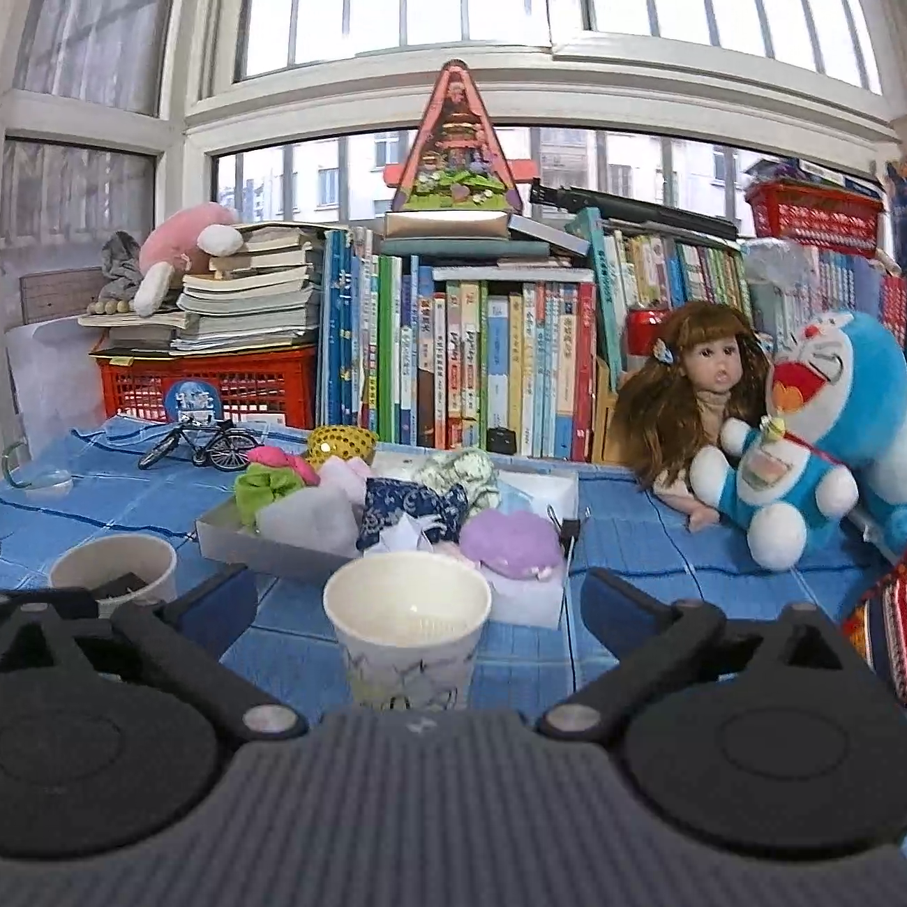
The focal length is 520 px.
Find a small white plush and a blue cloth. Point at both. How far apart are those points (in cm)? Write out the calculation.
Small white plush: at (311, 518), depth: about 40.6 cm
Blue cloth: at (288, 653), depth: about 30.7 cm
Difference in the image plane: about 7.5 cm
Depth difference = 40.6 - 30.7 = 9.9 cm
Straight-line distance = sqrt(difference in the image plane^2 + depth difference^2) = sqrt(7.5^2 + 9.9^2) = 12.4 cm
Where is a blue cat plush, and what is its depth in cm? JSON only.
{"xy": [838, 391], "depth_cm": 32.1}
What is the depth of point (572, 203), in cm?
63.5
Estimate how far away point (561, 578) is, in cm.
36.1
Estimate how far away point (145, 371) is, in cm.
71.1
